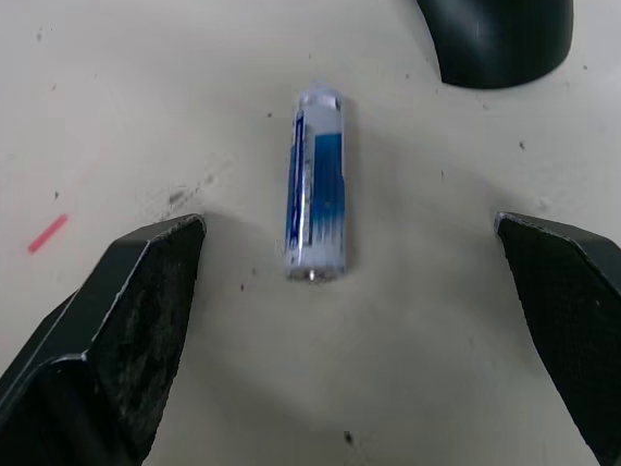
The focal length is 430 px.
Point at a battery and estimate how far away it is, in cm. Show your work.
Position in the image: (314, 231)
Edges: (288, 184), (344, 184)
Size in the image = 344 - 288 = 56 px
Actual size ≈ 1.3 cm
Distance from the camera = focal length × actual size / size in the image = 430 × 1.3 / 56 = 10.0 cm
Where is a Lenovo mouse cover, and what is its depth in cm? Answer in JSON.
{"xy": [494, 0], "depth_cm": 11.6}
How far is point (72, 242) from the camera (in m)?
0.10
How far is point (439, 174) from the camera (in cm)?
11.2
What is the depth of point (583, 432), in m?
0.07
